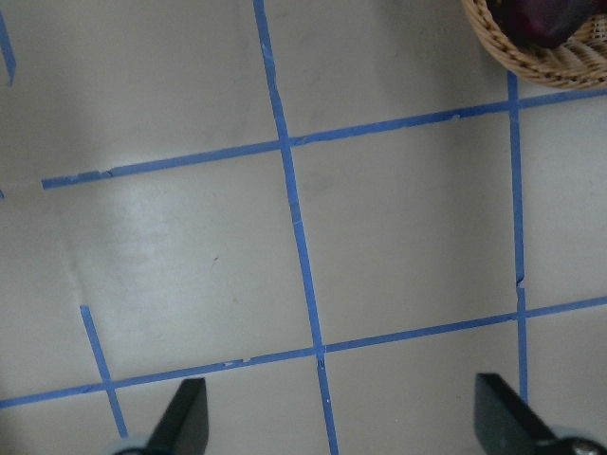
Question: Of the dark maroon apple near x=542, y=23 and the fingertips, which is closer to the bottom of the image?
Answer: The fingertips are nearer the bottom of the image than the dark maroon apple near x=542, y=23.

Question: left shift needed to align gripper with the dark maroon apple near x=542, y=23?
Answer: no

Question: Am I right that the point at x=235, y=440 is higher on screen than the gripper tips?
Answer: No.

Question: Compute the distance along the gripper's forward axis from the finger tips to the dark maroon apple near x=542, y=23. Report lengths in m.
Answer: Looks like 0.238 metres.

